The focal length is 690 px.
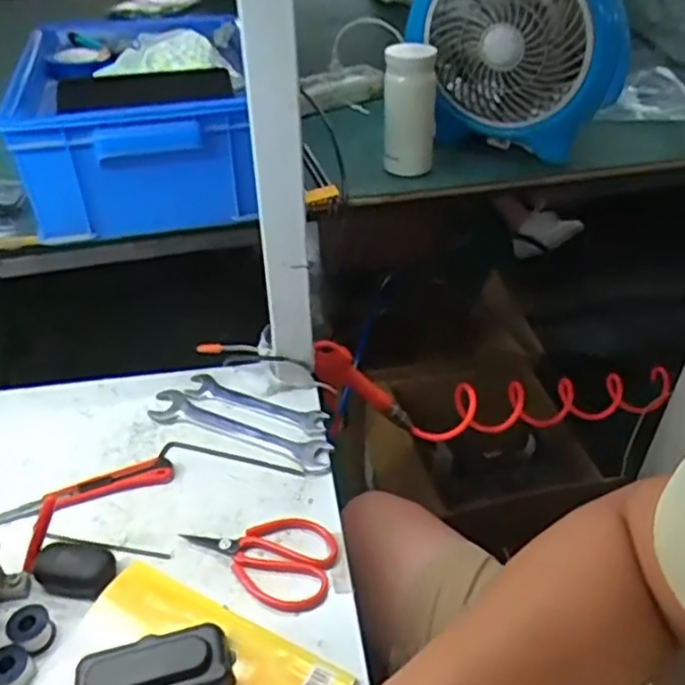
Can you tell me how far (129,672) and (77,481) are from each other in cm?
21.5

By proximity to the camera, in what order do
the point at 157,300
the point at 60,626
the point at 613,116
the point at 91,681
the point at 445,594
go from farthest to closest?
the point at 157,300 > the point at 613,116 > the point at 445,594 > the point at 60,626 > the point at 91,681

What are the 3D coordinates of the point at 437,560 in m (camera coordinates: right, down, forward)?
(0.094, 0.216, 0.682)

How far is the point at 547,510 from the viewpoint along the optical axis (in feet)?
3.33

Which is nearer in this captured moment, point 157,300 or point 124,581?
point 124,581

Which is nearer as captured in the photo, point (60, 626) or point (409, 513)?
point (60, 626)

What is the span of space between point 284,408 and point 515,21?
0.46 meters

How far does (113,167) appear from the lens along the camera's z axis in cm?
64.2

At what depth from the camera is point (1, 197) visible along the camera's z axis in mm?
733

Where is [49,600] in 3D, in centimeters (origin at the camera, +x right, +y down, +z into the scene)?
(-23.0, 20.3, 54.2)

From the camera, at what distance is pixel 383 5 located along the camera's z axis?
1453 mm

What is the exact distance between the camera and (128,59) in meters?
0.72

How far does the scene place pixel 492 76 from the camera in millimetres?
777

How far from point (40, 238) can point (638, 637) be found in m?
0.61

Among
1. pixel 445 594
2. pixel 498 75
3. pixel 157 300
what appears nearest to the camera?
pixel 445 594

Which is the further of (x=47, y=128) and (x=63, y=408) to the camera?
(x=63, y=408)

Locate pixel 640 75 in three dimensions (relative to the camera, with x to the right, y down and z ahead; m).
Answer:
(0.446, -0.399, 1.030)

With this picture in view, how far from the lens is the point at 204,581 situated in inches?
21.75

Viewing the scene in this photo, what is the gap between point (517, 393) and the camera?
1.00 meters

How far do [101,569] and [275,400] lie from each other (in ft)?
0.77

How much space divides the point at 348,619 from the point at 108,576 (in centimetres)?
19.4

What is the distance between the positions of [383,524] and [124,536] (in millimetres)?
255

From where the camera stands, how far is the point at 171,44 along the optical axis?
726 millimetres
